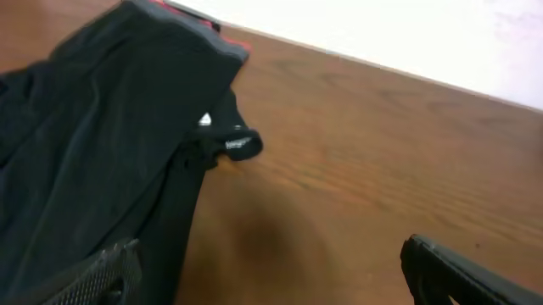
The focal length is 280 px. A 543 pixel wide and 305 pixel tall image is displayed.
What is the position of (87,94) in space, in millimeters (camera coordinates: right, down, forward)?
(-207, -65, 304)

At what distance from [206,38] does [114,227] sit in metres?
0.329

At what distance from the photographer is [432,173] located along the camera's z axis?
0.389 meters

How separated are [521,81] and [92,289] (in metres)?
0.741

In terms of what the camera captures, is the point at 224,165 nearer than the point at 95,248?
No

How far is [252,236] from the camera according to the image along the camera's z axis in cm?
27.3

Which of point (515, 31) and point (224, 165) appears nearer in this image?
point (224, 165)

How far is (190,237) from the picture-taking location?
0.849 ft

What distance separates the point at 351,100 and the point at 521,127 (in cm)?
35.3

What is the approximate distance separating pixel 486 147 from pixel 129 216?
0.536 metres

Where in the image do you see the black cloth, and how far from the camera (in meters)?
(103, 127), 0.288 meters

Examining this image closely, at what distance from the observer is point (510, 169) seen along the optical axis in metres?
0.433

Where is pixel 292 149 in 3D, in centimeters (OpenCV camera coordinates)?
(2.4, -0.4, 36.2)

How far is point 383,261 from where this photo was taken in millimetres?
285

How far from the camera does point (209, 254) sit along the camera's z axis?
0.253m

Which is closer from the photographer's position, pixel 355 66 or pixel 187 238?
pixel 187 238

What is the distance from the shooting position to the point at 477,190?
38.6 centimetres

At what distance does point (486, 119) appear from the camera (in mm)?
519
